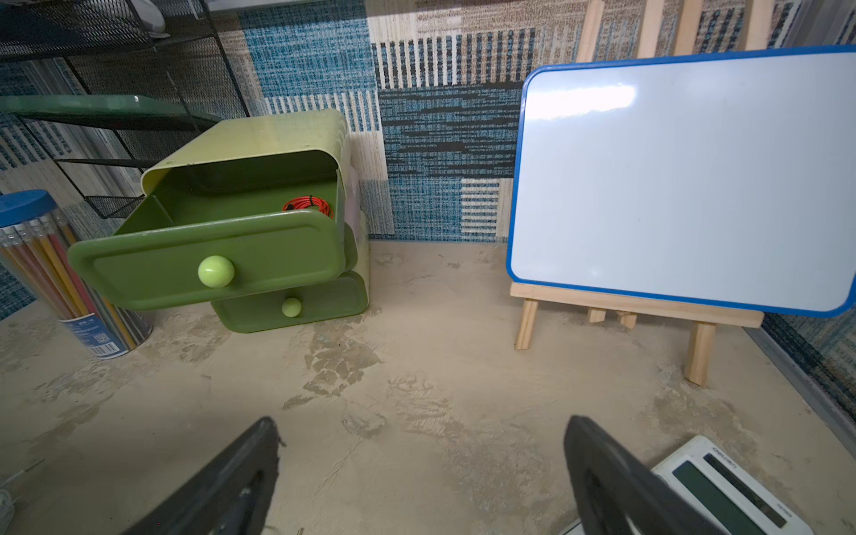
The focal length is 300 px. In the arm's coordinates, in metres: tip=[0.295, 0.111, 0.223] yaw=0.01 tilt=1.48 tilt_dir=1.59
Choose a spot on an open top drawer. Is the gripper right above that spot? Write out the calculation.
Open top drawer: pixel (208, 259)
Going straight down, the gripper lands: below the image
Error right in the image ≈ -0.176 m
Error up in the image ≈ 0.153 m
Image right, in the arm's axes = (cos(yaw), sin(yaw)) = (cos(0.01), sin(0.01)) = (1.000, 0.010)
Image up, in the arm's axes = (-sin(yaw), cos(yaw)) = (-0.010, 1.000)
Move = error right · image right + error up · image up = -0.176 · (1.000, 0.010) + 0.153 · (-0.010, 1.000) = (-0.178, 0.151) m
Target = tip + move = (0.295, 0.111) + (-0.178, 0.151) = (0.117, 0.262) m
Distance to move = √((-0.178)² + 0.151²) = 0.233 m
Lined up (within 0.02 m)? 0.233 ≥ 0.02, so no
